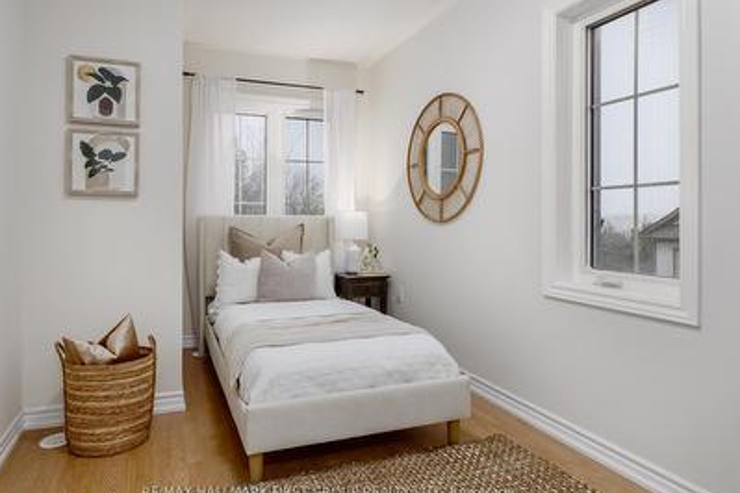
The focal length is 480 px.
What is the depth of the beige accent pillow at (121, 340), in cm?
242.8
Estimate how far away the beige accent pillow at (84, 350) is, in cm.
231.4
